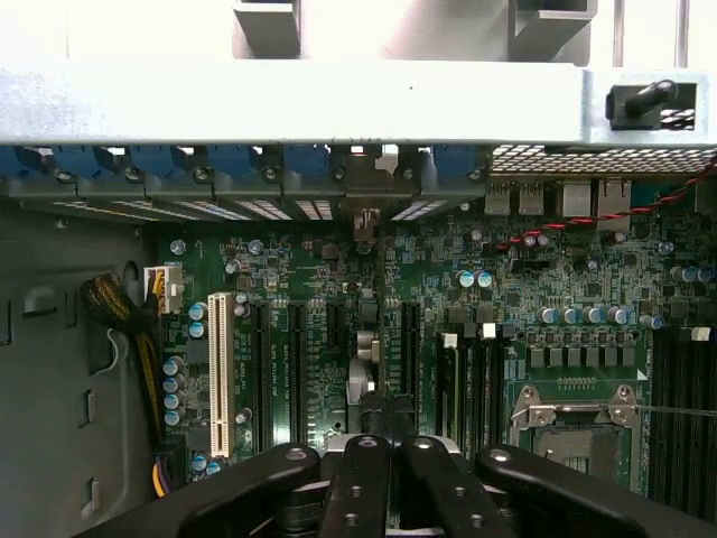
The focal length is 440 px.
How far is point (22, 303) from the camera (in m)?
0.147
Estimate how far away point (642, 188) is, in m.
0.235
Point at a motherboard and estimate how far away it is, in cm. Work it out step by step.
Location: (519, 344)
Edges: (162, 336), (653, 352)
Span in pixels = √((653 - 162)² + (352 - 336)²) = 491 px
Actual span ≈ 27.5 cm
Depth = focal length · actual span / span in pixels = 440 · 27.5 / 491 = 24.6 cm
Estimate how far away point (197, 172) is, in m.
0.128
